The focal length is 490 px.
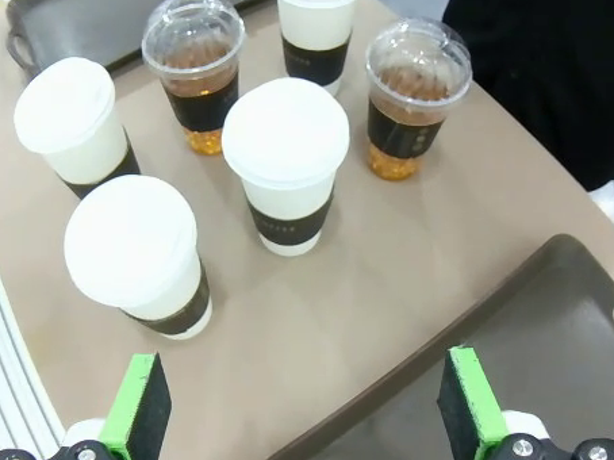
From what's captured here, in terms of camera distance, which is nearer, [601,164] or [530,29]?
[530,29]

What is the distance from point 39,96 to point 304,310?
289 millimetres

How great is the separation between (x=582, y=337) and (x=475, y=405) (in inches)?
16.05

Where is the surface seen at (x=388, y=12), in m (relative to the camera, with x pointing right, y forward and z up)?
(0.113, 0.632, 0.302)

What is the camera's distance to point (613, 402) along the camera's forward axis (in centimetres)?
40.0

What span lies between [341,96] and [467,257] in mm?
236

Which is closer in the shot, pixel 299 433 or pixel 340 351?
pixel 299 433

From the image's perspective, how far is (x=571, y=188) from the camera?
0.509 m

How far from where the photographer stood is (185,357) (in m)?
0.424

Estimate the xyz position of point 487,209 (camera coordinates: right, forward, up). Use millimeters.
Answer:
(191, 496, 22)

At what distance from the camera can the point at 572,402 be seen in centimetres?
40.2

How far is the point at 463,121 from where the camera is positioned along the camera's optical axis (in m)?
0.547

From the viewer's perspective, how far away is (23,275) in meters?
0.455

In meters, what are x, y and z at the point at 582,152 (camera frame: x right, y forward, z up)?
(0.366, 0.578, 0.103)

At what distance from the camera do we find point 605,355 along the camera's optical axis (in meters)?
0.422

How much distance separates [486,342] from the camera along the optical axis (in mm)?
430

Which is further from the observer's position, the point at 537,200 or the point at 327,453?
the point at 537,200

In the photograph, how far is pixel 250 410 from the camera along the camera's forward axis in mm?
404

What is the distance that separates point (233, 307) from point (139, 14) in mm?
452

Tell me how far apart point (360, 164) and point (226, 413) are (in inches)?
11.23

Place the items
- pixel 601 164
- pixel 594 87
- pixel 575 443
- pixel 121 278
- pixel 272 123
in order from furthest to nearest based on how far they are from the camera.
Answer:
pixel 601 164 → pixel 594 87 → pixel 575 443 → pixel 272 123 → pixel 121 278

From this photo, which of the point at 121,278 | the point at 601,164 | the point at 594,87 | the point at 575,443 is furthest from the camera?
the point at 601,164

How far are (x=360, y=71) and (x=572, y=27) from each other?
10.26 inches
